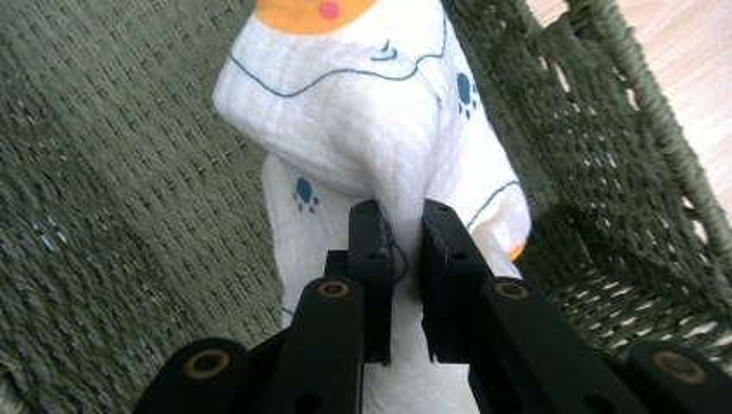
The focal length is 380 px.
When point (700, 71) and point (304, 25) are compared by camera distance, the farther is point (700, 71).
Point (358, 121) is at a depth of 87 mm.
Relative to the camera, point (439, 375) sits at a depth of 95 mm.
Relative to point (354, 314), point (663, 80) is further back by 180 mm.
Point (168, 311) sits 237 mm from the camera.
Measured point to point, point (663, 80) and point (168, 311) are 354 mm apart.
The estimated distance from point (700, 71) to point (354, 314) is 303 mm.
